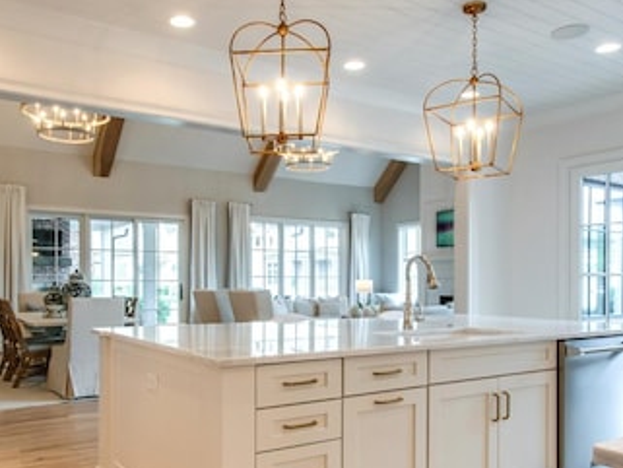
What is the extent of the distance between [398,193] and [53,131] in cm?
700

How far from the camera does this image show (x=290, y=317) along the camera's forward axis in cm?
655

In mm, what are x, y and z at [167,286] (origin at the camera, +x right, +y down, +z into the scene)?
(-2423, 880, 9863)

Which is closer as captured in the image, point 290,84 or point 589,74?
point 290,84

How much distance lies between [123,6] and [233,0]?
2.31 ft

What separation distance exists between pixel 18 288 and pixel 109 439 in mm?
6356

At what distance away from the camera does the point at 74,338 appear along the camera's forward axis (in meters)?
5.22

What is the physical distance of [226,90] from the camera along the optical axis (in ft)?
15.2

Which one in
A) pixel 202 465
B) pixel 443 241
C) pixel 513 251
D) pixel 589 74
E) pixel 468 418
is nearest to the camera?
pixel 202 465

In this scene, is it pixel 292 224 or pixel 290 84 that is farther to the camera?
pixel 292 224

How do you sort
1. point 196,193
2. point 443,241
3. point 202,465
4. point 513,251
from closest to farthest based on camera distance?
point 202,465
point 513,251
point 443,241
point 196,193

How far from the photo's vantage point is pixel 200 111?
176 inches

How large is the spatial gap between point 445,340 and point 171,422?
1.24 meters

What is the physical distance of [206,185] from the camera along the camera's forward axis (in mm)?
10287

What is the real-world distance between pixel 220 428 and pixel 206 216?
8.27 m

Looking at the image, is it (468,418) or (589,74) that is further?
(589,74)

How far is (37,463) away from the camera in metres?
3.48

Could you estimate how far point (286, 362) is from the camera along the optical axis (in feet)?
7.22

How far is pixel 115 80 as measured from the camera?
4038mm

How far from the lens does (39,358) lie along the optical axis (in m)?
5.93

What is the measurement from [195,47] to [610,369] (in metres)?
3.42

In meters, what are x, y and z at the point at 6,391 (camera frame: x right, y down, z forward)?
(-2.98, 1.53, 5.61)

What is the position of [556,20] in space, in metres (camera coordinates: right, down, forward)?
(1.57, -1.39, 4.07)
